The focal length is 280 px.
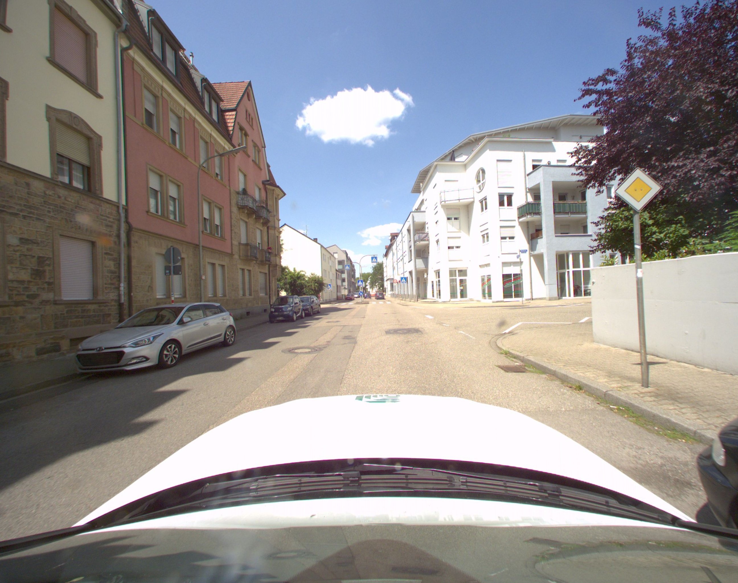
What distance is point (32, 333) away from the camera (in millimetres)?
7003

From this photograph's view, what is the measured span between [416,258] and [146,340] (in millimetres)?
29029

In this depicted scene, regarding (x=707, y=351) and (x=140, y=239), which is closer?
(x=707, y=351)

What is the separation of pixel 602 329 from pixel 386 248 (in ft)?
233

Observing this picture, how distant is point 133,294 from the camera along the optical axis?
32.9 ft

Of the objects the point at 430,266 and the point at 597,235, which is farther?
the point at 430,266

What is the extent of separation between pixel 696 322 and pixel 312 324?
12.7m

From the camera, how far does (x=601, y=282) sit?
603cm

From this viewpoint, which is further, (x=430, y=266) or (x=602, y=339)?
(x=430, y=266)

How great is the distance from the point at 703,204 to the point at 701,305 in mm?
4030

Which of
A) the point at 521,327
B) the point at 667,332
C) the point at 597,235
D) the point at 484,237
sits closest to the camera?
the point at 667,332

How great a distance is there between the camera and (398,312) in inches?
736

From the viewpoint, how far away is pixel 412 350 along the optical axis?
6798mm

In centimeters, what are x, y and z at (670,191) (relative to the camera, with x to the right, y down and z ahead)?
(619, -204, 578)

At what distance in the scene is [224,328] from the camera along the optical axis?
8.62 m

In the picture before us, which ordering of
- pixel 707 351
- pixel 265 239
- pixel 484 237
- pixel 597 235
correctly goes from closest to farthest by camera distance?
pixel 707 351, pixel 597 235, pixel 265 239, pixel 484 237

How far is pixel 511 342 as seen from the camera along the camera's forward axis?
7349 millimetres

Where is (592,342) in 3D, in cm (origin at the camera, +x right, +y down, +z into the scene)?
(497, 117, 629)

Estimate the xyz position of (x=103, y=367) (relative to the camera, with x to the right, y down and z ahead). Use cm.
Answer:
(-549, 154, 560)

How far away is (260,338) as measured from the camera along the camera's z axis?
10248 mm

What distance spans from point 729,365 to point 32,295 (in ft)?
46.4

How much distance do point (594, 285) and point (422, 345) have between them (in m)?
4.16

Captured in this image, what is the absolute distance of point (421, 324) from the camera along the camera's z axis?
38.5 ft
